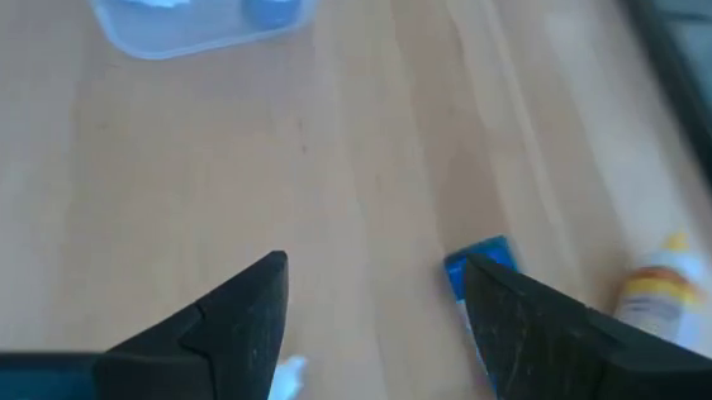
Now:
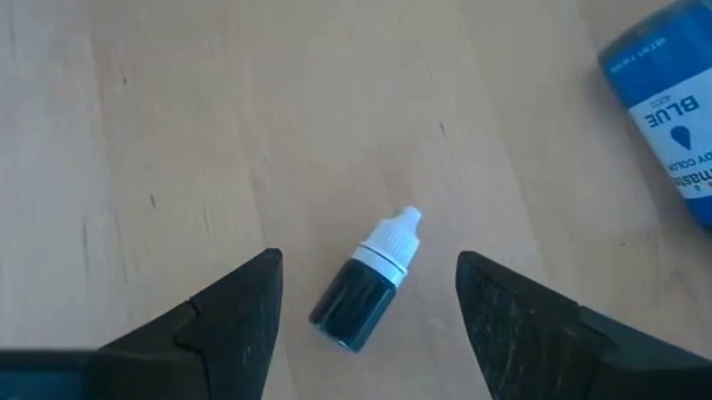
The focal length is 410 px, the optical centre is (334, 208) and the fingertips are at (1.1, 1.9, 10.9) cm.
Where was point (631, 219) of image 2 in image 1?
[449, 378]
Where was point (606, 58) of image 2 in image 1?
[445, 264]
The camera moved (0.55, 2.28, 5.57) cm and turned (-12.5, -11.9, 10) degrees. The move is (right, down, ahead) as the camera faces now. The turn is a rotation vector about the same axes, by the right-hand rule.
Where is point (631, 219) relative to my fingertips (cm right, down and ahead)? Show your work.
Match in image 1: (449, 378)
Lens distortion: small
Corrected for the turn = (449, 378) rotated by (12.5, 11.9, -10) degrees = (559, 261)
Disparity in x = 559 − 631 = -72 px
Pixels from centre = 559 − 334 = 225 px
Depth = (focal length × move right − pixels from centre × move ahead) / disparity = (410 × 0.55 − 225 × 5.57) / (-72) = (225.5 − 1253.25) / (-72) = -1027.75 / (-72) = 14.3 cm
Right of the camera = (x − centre x) × depth / focal length = (631 − 334) × 14.3 / 410 = 10.4 cm
Down from the camera = (y − centre y) × depth / focal length = (219 − 208) × 14.3 / 410 = 0.4 cm
Offset = (right, down, depth) − fingertips = (10.4, 0.4, 14.3) − (1.1, 1.9, 10.9) = (9.3, -1.5, 3.4) cm
Is that point where the fingertips would close? no
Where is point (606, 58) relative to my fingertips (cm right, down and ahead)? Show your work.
Match in image 1: (445, 264)
Lens distortion: small
Corrected for the turn = (445, 264) rotated by (12.5, 11.9, -10) degrees = (544, 145)
Disparity in y = 145 − 58 = 87 px
Pixels from centre = 145 − 208 = -63 px
Depth = (focal length × move down − pixels from centre × move ahead) / disparity = (410 × 2.28 − (-63) × 5.57) / 87 = (934.8 − (-350.91)) / 87 = 1285.71 / 87 = 14.8 cm
Right of the camera = (x − centre x) × depth / focal length = (606 − 334) × 14.8 / 410 = 9.8 cm
Down from the camera = (y − centre y) × depth / focal length = (58 − 208) × 14.8 / 410 = -5.4 cm
Offset = (right, down, depth) − fingertips = (9.8, -5.4, 14.8) − (1.1, 1.9, 10.9) = (8.7, -7.3, 3.9) cm
Is that point where the fingertips would close? no
